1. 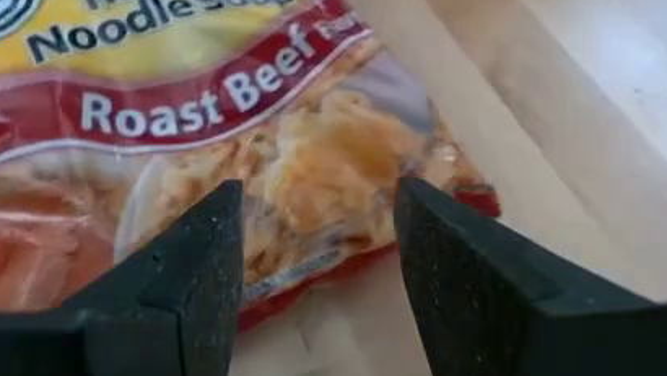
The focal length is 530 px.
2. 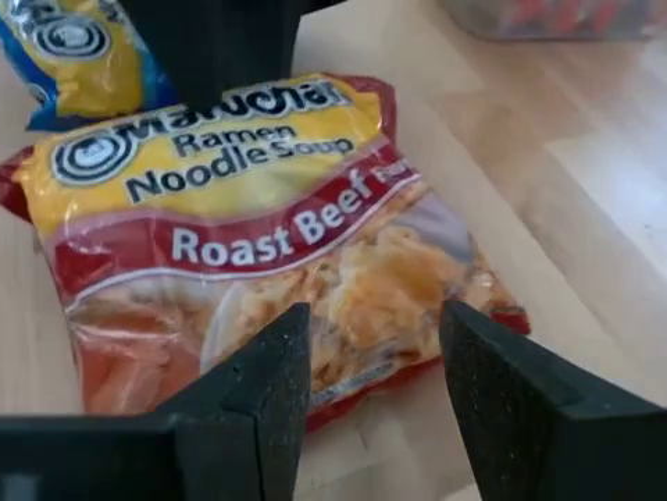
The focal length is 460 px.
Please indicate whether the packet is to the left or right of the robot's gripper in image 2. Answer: Left
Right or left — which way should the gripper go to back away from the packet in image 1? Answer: Right
